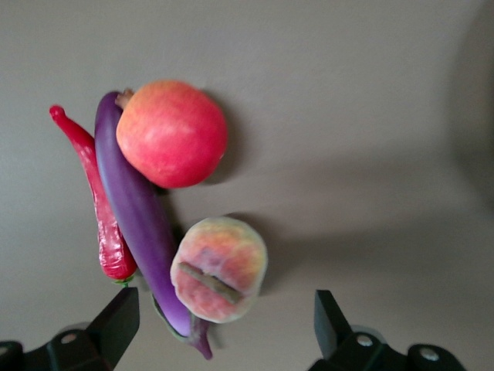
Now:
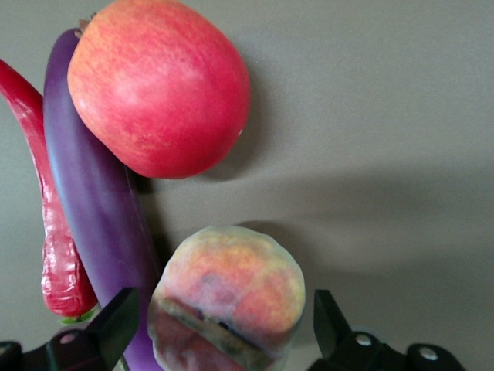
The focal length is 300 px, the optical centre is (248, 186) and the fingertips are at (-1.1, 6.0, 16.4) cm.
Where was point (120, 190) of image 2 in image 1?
[148, 195]
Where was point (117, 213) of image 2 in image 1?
[147, 210]
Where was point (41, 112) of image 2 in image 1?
[94, 148]
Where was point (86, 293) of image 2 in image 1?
[129, 263]
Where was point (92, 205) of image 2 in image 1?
[131, 206]
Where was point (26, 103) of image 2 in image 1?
[83, 143]
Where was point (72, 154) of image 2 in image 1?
[116, 175]
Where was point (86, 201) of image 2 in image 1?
[127, 204]
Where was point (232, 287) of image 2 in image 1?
[218, 256]
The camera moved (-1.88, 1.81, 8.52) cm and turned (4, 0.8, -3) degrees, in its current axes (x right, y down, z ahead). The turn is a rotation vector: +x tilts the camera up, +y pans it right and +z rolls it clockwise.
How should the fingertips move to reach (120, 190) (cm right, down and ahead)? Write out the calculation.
In image 1: (148, 195)
Lens distortion: small
With the camera's turn undone = (148, 195) rotated by (-4, -0.8, 3) degrees = (142, 211)
Shift in x = 142 - 120 = 22 px
Pixels from centre = 142 - 248 = -106 px
Depth = (focal length × move right - pixels from centre × move ahead) / shift = (300 × (-1.88) - (-106) × 8.52) / 22 = (-564 - (-903.12)) / 22 = 339.12 / 22 = 15.4 cm
Right of the camera = (x - centre x) × depth / focal length = (120 - 248) × 15.4 / 300 = -6.6 cm
Down from the camera = (y - centre y) × depth / focal length = (190 - 186) × 15.4 / 300 = 0.2 cm
From the fingertips = (right, down, depth) - fingertips = (-6.6, 0.2, 15.4) - (-1.1, 6.0, 16.4) = (-5.5, -5.8, -1.0) cm
If I closed now, would that point be between the fingertips? no
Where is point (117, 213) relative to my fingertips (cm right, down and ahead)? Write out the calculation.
In image 1: (147, 210)
Lens distortion: small
With the camera's turn undone = (147, 210) rotated by (-4, -0.8, 3) degrees = (140, 226)
Shift in x = 140 - 117 = 23 px
Pixels from centre = 140 - 248 = -108 px
Depth = (focal length × move right - pixels from centre × move ahead) / shift = (300 × (-1.88) - (-108) × 8.52) / 23 = (-564 - (-920.16)) / 23 = 356.16 / 23 = 15.5 cm
Right of the camera = (x - centre x) × depth / focal length = (117 - 248) × 15.5 / 300 = -6.8 cm
Down from the camera = (y - centre y) × depth / focal length = (213 - 186) × 15.5 / 300 = 1.4 cm
From the fingertips = (right, down, depth) - fingertips = (-6.8, 1.4, 15.5) - (-1.1, 6.0, 16.4) = (-5.7, -4.6, -0.9) cm
If I closed now, would that point be between the fingertips? no
